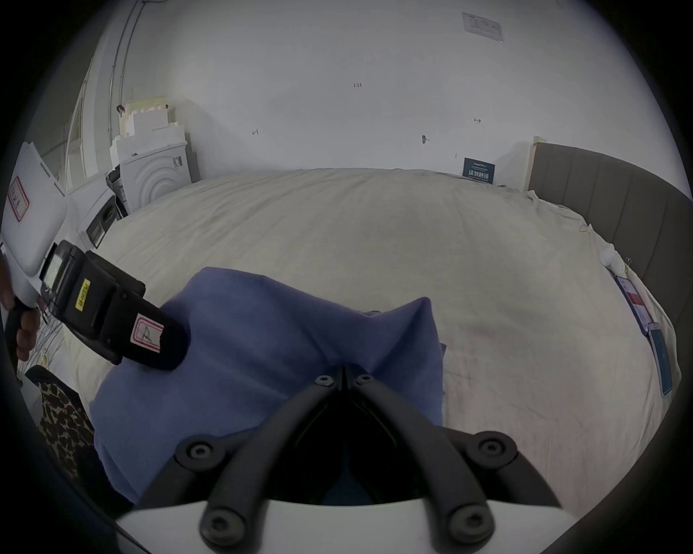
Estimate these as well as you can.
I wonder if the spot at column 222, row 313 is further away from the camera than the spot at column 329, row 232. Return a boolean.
false
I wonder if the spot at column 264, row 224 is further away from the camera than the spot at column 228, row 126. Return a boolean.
false
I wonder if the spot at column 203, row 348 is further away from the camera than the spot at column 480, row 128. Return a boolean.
false
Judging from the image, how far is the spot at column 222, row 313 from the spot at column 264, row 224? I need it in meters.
The straight-line distance between the spot at column 222, row 313 and the spot at column 264, row 224 is 0.210 m.
